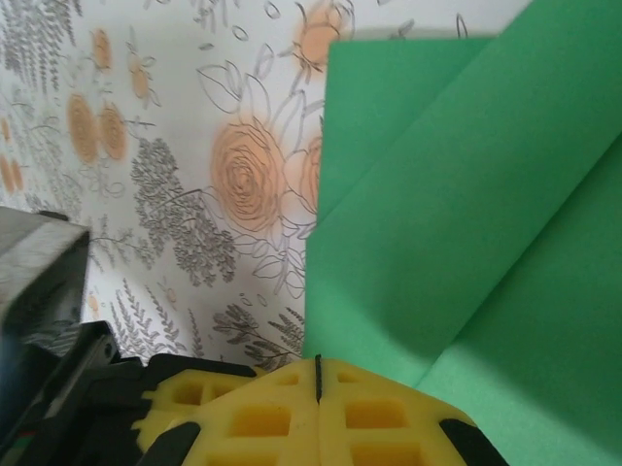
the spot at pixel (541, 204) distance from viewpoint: 7.4 cm.
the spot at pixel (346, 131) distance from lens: 10.5 cm.
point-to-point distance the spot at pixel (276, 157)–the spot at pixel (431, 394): 8.4 cm.
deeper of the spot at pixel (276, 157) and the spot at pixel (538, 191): The spot at pixel (276, 157).
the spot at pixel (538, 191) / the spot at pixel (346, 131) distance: 5.1 cm.
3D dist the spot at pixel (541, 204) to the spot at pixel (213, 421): 7.3 cm.
